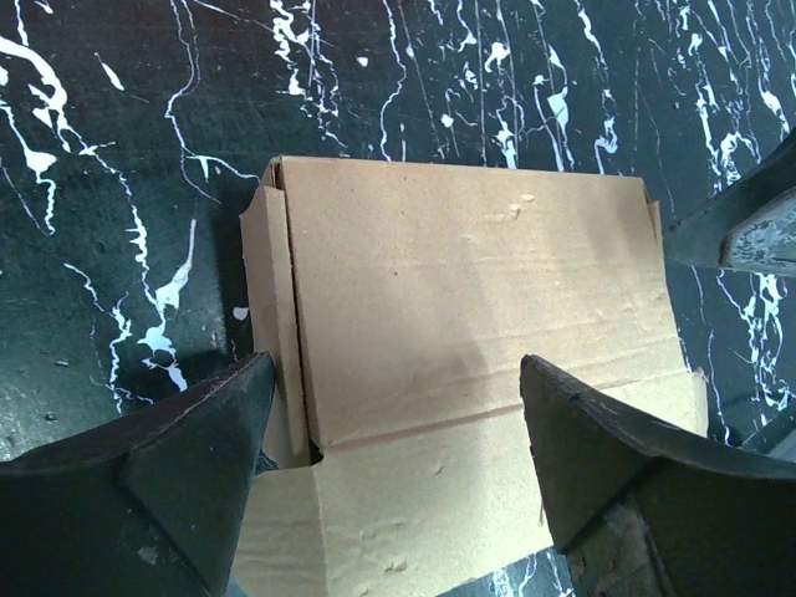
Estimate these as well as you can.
i need the depth for the cardboard located at (407,282)
Report lengths in mm.
=> Roughly 157 millimeters
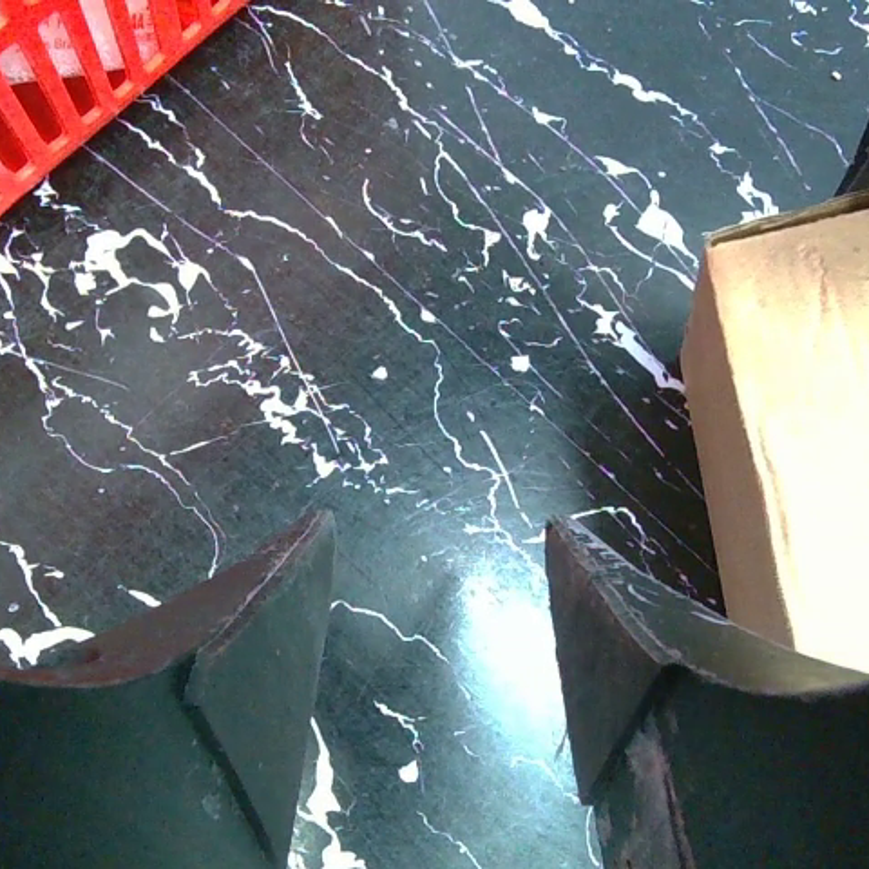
i need the depth for the cardboard located at (855,448)
Report lengths in mm.
=> Roughly 151 millimeters
